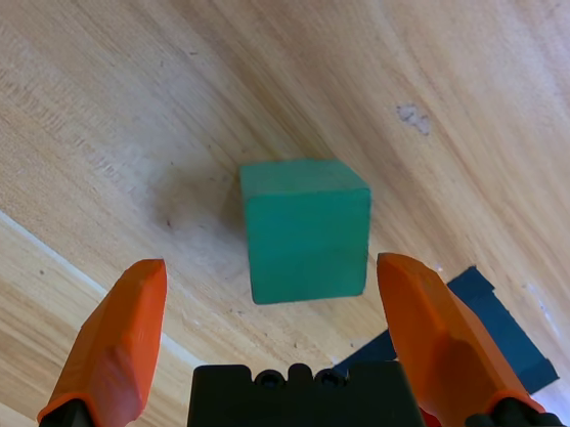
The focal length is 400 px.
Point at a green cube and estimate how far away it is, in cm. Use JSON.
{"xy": [306, 207], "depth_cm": 12.8}
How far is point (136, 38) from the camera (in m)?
0.140
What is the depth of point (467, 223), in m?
0.179
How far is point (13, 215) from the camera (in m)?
0.164
